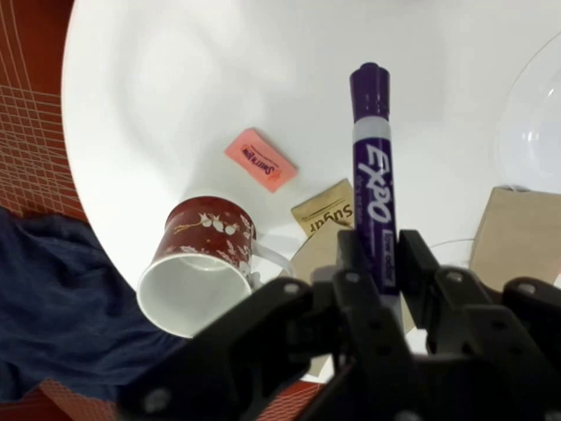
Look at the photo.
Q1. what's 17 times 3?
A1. it's 51

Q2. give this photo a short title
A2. gripper over a cluttered tabletop

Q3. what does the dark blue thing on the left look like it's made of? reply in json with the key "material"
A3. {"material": "fabric"}

Q4. Point x=113, y=292 is how far from the purple marker at x=373, y=171 in inches?
A4. Roughly 27.9 inches.

Q5. What's the camera depth reading for point x=194, y=69 in inches?
A5. The camera is 13.8 inches from point x=194, y=69.

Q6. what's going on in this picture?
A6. a black gripper is holding an expo marker above a round white table with a mug, some sweetener packets and a few other things on it.

